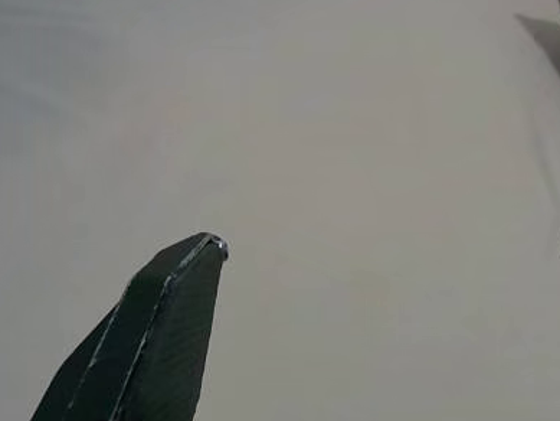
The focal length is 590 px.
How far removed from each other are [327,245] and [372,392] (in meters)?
0.120

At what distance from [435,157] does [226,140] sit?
18.9 centimetres

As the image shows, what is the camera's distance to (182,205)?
0.486 m

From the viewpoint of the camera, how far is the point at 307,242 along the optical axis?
45.0 cm

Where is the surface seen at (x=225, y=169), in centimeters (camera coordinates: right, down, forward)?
(-4.6, -3.6, 51.3)

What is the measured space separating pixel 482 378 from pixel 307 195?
0.655 feet

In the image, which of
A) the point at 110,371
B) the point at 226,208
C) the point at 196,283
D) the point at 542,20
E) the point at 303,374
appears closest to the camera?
the point at 110,371

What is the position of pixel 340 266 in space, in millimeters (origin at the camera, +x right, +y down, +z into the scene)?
(45, 41, 432)

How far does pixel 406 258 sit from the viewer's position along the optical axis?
1.424ft

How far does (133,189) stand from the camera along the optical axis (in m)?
0.504

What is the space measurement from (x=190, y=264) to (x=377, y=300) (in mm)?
330

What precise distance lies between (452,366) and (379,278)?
0.269 ft

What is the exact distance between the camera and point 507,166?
503mm

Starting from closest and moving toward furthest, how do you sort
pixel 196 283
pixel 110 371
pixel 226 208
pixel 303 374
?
pixel 110 371, pixel 196 283, pixel 303 374, pixel 226 208

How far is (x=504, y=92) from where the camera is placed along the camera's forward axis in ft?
1.909

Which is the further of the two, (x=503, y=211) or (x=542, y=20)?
(x=542, y=20)

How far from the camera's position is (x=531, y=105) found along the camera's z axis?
0.565 metres

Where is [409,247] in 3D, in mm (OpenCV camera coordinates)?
(99, 28, 442)

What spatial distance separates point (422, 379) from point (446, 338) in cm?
3.6

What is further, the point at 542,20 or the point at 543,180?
the point at 542,20

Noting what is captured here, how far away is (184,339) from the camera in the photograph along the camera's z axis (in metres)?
0.091

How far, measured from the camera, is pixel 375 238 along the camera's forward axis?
0.449 m
